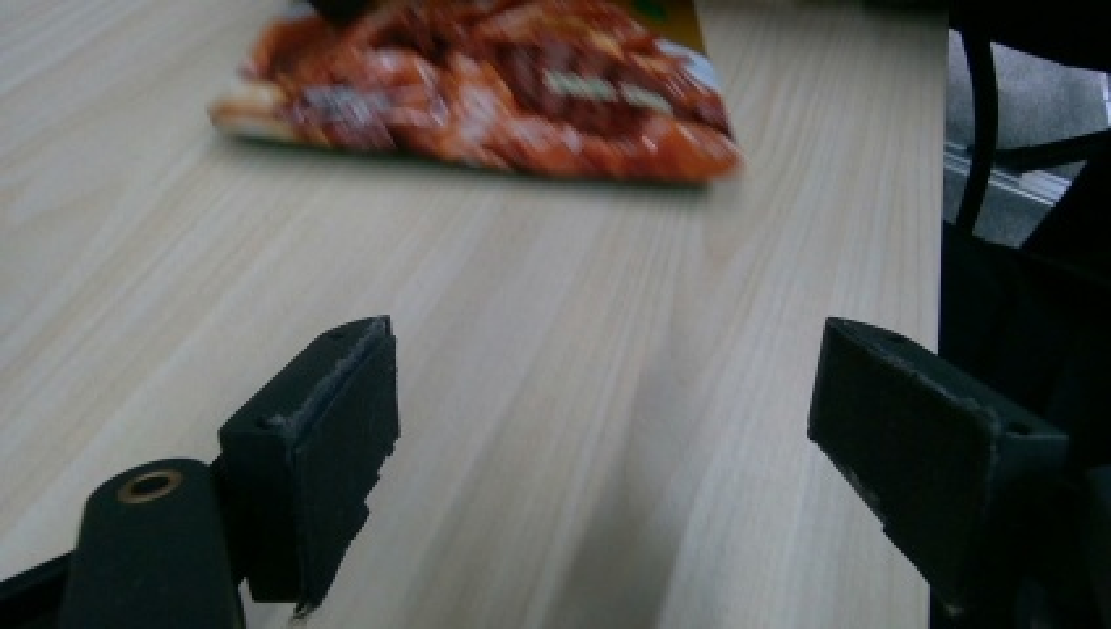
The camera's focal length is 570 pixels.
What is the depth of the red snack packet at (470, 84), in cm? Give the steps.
Actual size ≈ 15.3 cm
Opposite edges: (241, 74), (720, 95)
Size in pixels = √((720 - 241)² + (95 - 74)²) = 479 px
Depth = focal length × actual size / size in pixels = 570 × 15.3 / 479 = 18.2 cm
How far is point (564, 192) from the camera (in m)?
0.181
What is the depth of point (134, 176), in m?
0.165
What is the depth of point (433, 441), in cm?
13.7
